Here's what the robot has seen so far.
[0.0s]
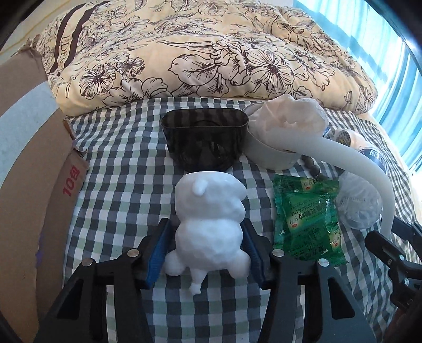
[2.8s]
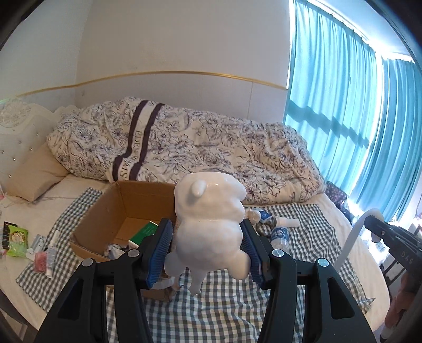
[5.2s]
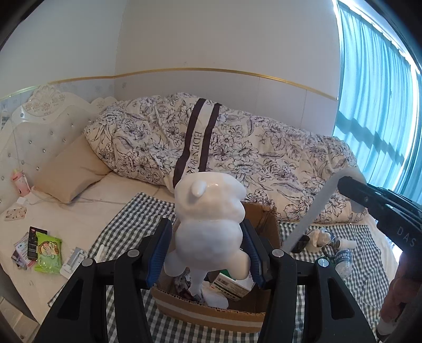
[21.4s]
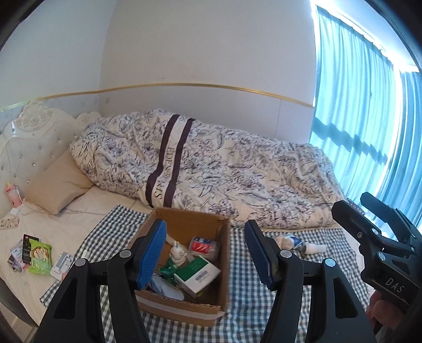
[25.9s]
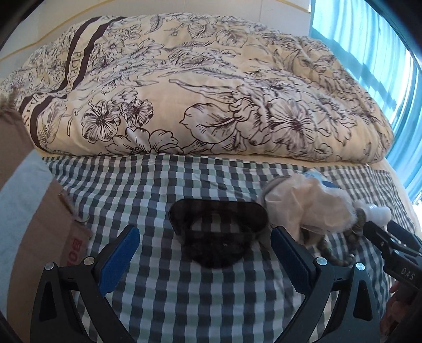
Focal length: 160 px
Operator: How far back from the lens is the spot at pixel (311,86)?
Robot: 233 mm
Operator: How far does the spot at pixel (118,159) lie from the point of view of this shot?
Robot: 204 mm
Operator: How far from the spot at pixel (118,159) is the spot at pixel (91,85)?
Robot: 239 mm
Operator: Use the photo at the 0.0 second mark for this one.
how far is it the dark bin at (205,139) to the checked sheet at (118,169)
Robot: 93 mm
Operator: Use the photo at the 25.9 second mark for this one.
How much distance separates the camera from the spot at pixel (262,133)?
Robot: 195 mm
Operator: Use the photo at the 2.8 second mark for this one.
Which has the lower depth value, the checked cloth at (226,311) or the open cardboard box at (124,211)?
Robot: the checked cloth
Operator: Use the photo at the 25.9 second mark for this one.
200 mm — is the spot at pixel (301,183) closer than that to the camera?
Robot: yes
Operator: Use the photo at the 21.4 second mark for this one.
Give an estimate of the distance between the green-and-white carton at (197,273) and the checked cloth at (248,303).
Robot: 176 mm
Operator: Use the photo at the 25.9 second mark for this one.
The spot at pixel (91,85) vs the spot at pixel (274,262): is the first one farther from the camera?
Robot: yes
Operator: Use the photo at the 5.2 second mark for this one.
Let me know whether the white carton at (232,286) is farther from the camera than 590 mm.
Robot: no
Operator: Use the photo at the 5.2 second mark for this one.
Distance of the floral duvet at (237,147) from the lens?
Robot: 769 mm
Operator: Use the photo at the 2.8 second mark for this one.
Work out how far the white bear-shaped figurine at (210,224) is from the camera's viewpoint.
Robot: 87 mm
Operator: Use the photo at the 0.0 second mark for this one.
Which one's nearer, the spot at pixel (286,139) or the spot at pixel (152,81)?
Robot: the spot at pixel (286,139)
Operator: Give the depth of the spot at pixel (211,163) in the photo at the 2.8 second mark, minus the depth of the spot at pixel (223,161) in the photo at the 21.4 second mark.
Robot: -122 mm
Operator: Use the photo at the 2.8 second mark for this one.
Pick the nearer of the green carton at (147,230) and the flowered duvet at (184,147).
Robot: the green carton
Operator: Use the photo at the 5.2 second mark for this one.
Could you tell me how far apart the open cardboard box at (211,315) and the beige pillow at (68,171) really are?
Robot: 781 mm
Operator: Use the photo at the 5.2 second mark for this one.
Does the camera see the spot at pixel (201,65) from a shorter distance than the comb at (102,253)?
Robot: no
